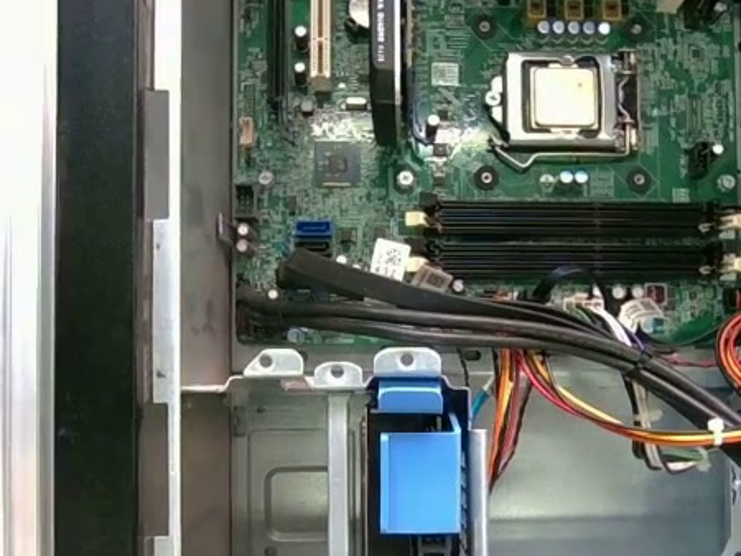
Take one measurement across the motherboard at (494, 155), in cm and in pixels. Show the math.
Actual span ≈ 24.5 cm
Endpoints: (234, 155), (736, 155)
Span in the image = 736 − 234 = 502 px
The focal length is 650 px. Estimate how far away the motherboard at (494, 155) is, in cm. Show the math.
Distance from the camera = focal length × actual span / span in the image = 650 × 24.5 / 502 = 31.7 cm
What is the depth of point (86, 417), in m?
0.148
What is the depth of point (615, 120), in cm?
31.2
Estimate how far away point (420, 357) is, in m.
0.168
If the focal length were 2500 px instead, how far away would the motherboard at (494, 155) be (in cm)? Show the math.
Distance from the camera = focal length × actual span / span in the image = 2500 × 24.5 / 502 = 122.0 cm
